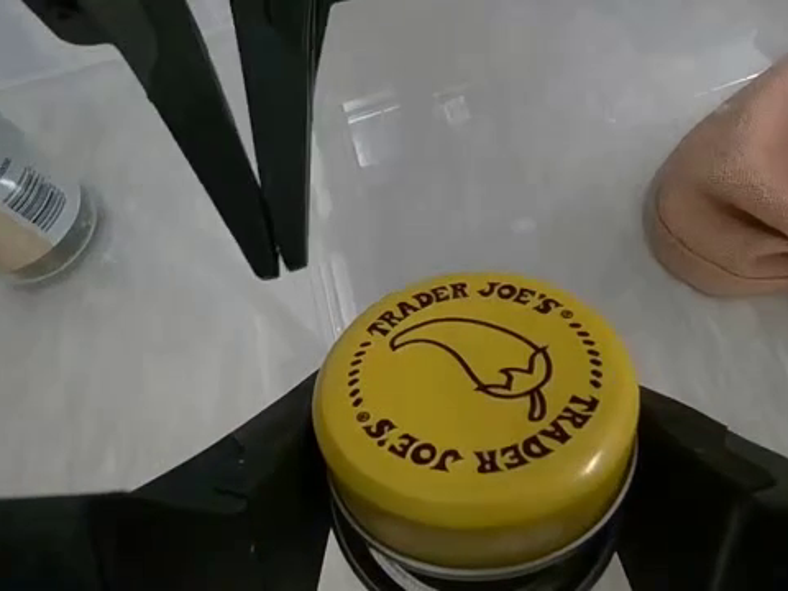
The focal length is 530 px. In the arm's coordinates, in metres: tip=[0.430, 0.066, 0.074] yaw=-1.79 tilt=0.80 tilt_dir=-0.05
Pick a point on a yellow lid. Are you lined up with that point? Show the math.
Yellow lid: pixel (476, 399)
Spot straight below the gripper: (468, 387)
Offset right in the picture ~ 0.003 m
Offset up in the picture ~ -0.011 m
Picture right, in the arm's axes = (cos(yaw), sin(yaw)) = (cos(-1.79), sin(-1.79)) = (-0.217, -0.976)
Picture up, in the arm's axes = (-sin(yaw), cos(yaw)) = (0.976, -0.217)
Move = offset right * picture right + offset up * picture up = 0.003 * (-0.217, -0.976) + (-0.011) * (0.976, -0.217) = (-0.011, -0.001) m
Goal = tip + move = (0.430, 0.066) + (-0.011, -0.001) = (0.419, 0.065) m
Length of the move = sqrt((-0.011)**2 + (-0.001)**2) = 0.011 m
Lined up (within 0.02 m)? 0.011 < 0.02, so yes
